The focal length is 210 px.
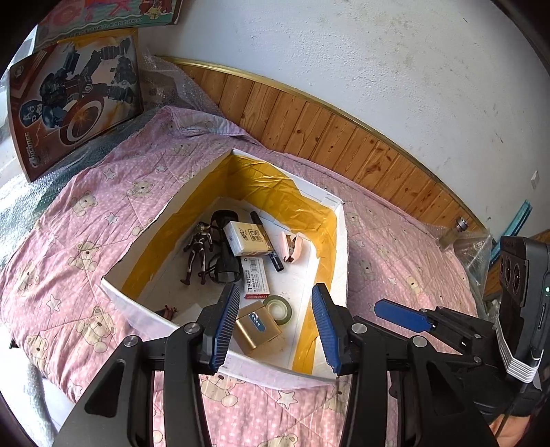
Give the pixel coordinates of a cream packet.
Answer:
(246, 238)

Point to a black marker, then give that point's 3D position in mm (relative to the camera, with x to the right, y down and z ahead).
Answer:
(276, 262), at (3, 50, 363)

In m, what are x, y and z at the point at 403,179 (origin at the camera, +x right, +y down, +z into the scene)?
(0.491, -0.205, 0.684)

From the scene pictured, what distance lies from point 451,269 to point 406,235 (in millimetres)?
329

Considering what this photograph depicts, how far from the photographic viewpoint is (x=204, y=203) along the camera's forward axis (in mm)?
350

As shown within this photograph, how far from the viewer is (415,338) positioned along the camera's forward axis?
0.065 meters

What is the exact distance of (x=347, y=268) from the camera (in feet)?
0.803

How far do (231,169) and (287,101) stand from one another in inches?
15.24

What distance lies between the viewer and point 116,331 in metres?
0.192

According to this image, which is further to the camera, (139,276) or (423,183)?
(423,183)

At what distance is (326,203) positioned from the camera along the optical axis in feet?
1.242

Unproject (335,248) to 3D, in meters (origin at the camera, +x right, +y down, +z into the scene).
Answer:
(0.092, 0.024, 0.313)

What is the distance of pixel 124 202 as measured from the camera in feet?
1.080

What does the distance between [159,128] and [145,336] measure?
1.858 feet

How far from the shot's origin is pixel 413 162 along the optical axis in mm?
629

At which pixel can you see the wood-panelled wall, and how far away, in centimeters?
(309,131), 64.3 centimeters

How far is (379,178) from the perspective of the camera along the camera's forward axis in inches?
27.83

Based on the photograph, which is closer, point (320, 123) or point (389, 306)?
point (389, 306)

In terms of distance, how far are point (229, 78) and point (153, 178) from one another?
1.417ft

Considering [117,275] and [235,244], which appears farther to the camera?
[235,244]

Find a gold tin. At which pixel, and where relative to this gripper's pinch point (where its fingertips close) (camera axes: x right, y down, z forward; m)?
(258, 327), offset (-0.020, 0.077, 0.104)

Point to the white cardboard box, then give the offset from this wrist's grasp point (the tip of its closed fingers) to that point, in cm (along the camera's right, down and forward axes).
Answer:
[339, 241], offset (9.8, -2.3, 18.1)

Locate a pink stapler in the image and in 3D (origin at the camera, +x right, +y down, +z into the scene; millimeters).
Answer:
[292,248], at (32, 27, 386)
